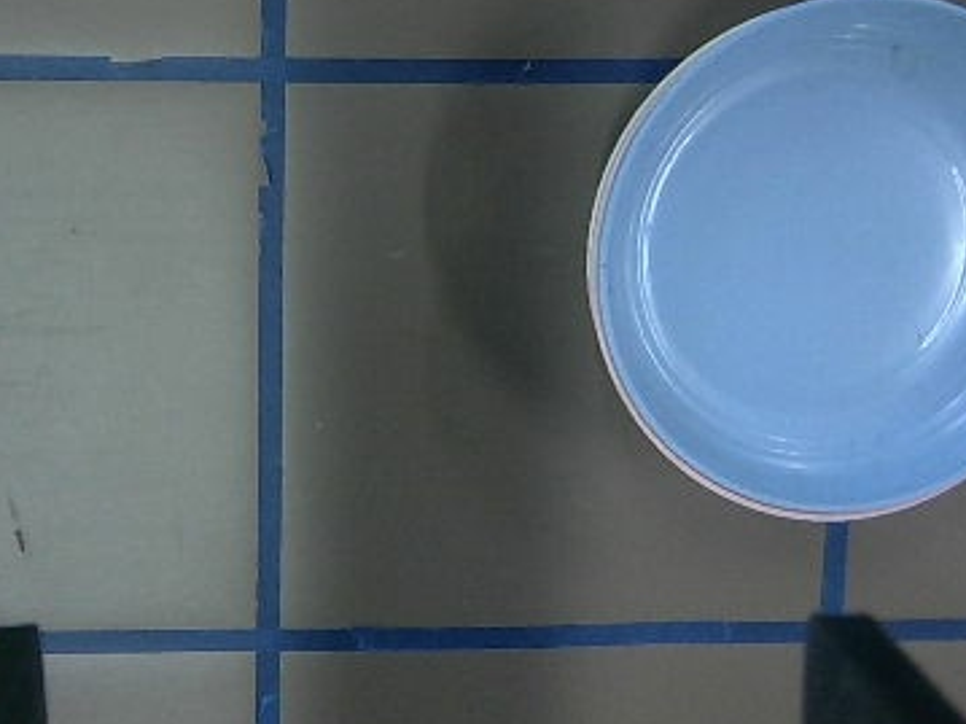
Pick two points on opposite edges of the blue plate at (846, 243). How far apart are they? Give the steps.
Physical size ≈ 20.2 cm
Opposite edges: (737, 27), (962, 477)
Size in the image = sqrt((962 - 737)^2 + (477 - 27)^2) = 503 px
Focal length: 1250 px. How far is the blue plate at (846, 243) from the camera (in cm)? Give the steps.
Distance = focal length * physical size / size in the image = 1250 * 20.2 / 503 = 50.2 cm
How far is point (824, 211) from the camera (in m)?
0.51
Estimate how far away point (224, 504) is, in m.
0.52
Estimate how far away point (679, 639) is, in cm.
53.6
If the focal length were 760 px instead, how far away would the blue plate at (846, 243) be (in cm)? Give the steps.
Distance = focal length * physical size / size in the image = 760 * 20.2 / 503 = 30.5 cm
